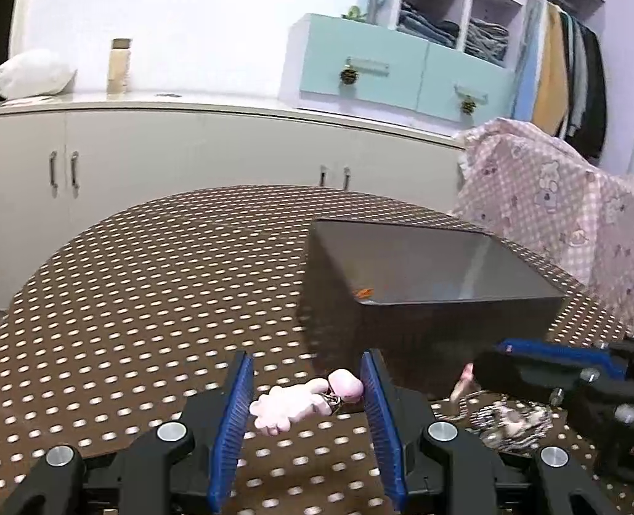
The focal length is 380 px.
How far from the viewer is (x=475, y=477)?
0.061 metres

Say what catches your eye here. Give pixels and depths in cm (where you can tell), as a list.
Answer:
- pink hand-shaped ring holder (299, 403)
- chain (509, 421)
- round bench (133, 316): 21.6 cm
- white cabinet (182, 161): 92.7 cm

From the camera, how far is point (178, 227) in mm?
342

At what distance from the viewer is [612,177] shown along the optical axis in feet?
2.366

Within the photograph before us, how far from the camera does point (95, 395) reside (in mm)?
155

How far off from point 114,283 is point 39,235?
95.2cm

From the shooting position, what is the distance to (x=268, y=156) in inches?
38.33

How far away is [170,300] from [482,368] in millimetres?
194

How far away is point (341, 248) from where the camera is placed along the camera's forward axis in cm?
19.6

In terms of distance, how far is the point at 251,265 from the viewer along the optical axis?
303 mm

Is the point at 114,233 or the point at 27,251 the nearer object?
the point at 114,233

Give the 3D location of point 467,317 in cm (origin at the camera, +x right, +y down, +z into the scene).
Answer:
(7.2, 2.8, 17.1)

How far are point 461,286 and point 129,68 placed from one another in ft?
4.689

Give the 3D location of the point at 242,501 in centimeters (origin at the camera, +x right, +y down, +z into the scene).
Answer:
(-2.9, 9.6, 12.6)

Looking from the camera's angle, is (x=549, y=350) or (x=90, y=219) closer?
(x=549, y=350)

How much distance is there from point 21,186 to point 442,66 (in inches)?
51.48

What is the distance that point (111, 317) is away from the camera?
0.690ft

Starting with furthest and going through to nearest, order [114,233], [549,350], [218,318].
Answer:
[114,233] > [218,318] > [549,350]
